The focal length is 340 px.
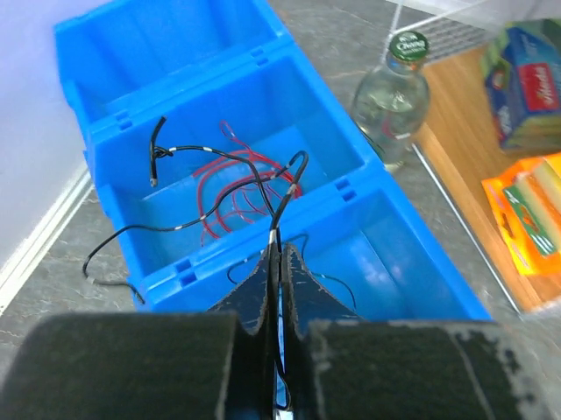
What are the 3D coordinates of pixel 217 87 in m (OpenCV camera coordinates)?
(-0.061, -0.111, 0.308)

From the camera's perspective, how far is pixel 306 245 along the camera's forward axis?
298 millimetres

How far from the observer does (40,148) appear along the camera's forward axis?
403mm

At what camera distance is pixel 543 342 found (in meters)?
0.315

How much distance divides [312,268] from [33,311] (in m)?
0.300

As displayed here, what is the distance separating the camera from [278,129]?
0.404 metres

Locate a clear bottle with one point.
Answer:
(392,100)

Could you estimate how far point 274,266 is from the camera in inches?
4.69

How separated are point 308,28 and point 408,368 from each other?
511mm

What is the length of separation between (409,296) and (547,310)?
5.39 inches

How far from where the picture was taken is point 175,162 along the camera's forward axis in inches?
14.41

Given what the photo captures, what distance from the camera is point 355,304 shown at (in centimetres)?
33.4

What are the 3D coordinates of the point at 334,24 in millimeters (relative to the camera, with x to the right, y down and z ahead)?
(66, -256, 466)

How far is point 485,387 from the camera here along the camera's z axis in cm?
3.0

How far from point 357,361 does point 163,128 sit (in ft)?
1.059

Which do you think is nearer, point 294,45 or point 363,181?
point 363,181

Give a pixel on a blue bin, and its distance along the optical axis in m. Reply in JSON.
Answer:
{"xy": [220, 87], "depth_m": 0.309}

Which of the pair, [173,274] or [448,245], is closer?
[173,274]

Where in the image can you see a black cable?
[301,169]
